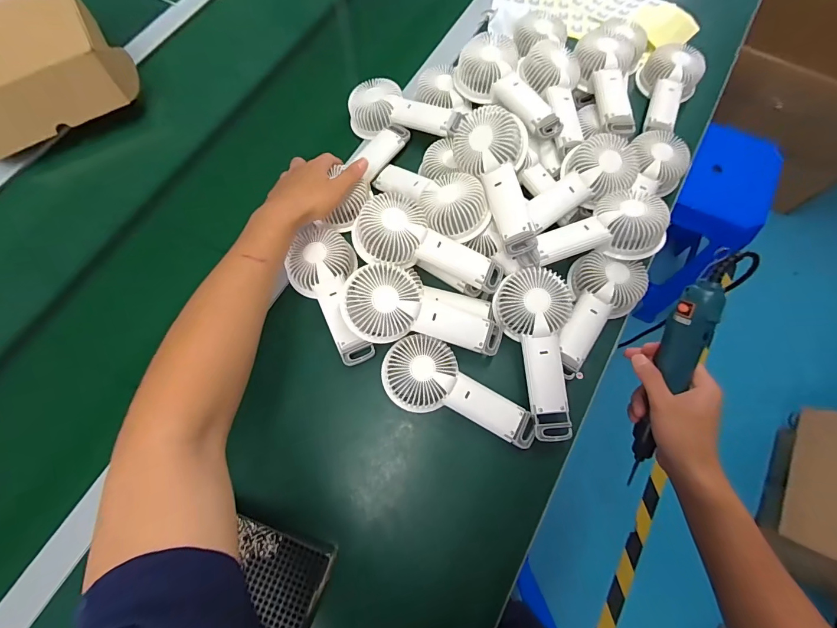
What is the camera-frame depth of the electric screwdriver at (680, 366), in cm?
39.7
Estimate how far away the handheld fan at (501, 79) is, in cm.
50.7
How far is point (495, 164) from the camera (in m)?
0.430
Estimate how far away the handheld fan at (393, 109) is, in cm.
53.6
